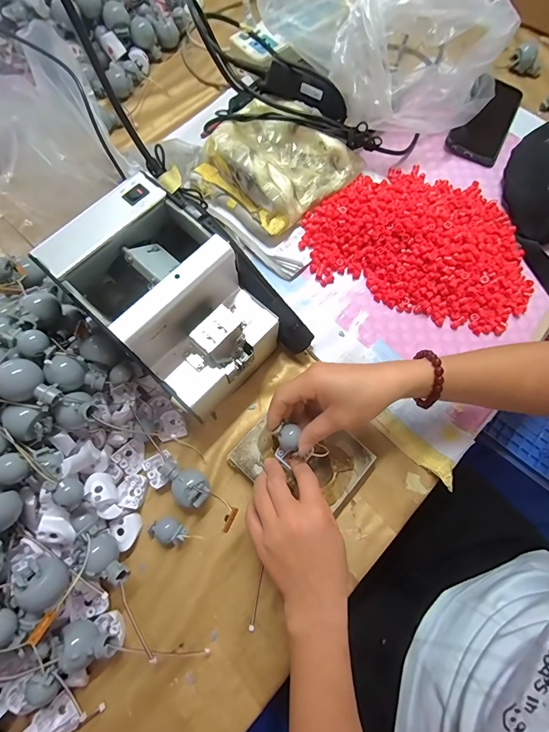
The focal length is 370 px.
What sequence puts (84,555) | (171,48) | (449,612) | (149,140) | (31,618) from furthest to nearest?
1. (171,48)
2. (149,140)
3. (449,612)
4. (84,555)
5. (31,618)

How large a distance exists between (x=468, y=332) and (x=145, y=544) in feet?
1.451

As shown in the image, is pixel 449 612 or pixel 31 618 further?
pixel 449 612

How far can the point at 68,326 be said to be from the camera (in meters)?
0.392

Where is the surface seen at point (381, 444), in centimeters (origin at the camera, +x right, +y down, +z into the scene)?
(11.9, 8.7, 41.1)

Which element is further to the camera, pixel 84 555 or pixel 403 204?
pixel 403 204

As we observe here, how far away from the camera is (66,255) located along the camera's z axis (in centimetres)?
31.2

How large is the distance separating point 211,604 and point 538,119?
0.844 meters

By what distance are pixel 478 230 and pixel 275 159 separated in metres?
0.293

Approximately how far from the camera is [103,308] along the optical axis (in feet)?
1.276

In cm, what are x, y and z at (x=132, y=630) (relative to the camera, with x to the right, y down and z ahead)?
(-13.6, 25.3, 35.3)

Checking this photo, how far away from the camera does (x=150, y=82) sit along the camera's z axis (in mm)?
592

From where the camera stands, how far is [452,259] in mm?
462

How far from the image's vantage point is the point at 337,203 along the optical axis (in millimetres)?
492

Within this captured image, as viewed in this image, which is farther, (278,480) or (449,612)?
(449,612)

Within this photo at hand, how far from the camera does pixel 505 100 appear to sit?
61.1 cm

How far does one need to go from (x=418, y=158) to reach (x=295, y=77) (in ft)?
0.701

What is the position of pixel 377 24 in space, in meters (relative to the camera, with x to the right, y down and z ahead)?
(0.122, -0.406, 0.439)

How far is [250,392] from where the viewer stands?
42.3 cm

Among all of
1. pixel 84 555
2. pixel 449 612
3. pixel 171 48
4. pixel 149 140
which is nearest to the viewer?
pixel 84 555

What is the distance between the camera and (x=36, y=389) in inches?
12.83

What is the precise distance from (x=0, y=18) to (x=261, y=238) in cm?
58.3

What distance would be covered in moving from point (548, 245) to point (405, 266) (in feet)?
0.693
